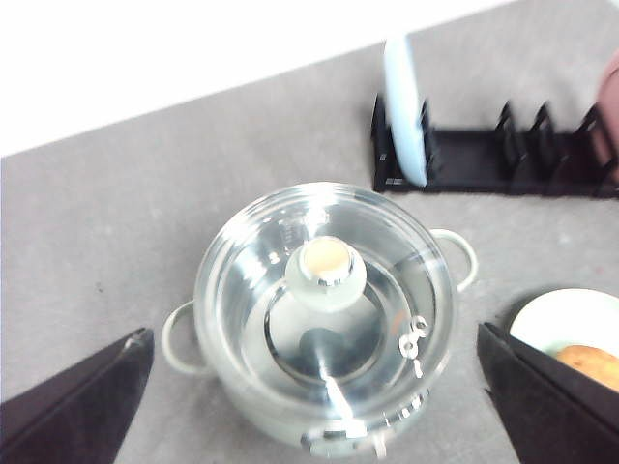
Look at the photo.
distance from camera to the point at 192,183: 66 centimetres
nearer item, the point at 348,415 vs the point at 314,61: The point at 348,415
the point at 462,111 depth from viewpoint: 74 centimetres
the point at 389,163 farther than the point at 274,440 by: 15 centimetres
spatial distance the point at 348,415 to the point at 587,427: 31 centimetres
